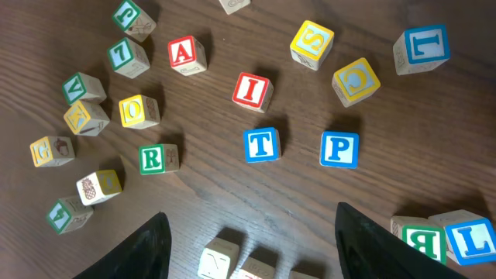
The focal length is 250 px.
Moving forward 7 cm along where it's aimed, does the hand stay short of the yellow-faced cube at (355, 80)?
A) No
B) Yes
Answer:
B) Yes
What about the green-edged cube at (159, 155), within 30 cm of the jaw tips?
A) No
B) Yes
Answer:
B) Yes
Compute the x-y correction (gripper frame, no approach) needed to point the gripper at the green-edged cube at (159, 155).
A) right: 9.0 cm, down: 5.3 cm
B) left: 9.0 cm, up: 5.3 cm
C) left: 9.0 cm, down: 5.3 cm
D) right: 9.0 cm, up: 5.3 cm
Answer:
C) left: 9.0 cm, down: 5.3 cm
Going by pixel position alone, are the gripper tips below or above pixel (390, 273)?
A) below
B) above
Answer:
B) above
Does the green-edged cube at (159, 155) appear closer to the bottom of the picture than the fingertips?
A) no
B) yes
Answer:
A) no
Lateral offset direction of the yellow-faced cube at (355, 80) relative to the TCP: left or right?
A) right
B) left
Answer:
A) right
